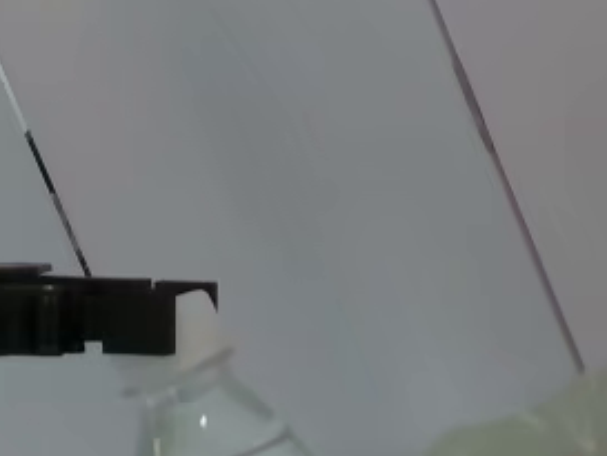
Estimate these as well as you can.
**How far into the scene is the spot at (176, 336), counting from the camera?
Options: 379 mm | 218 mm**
379 mm

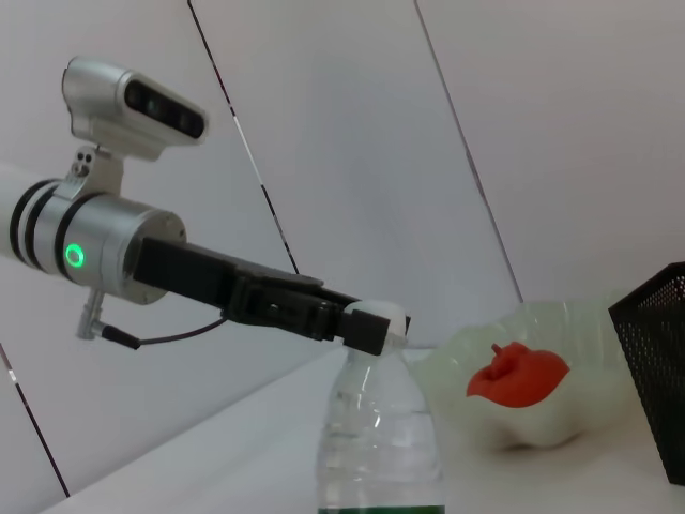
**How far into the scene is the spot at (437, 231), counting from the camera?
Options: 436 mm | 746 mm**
746 mm

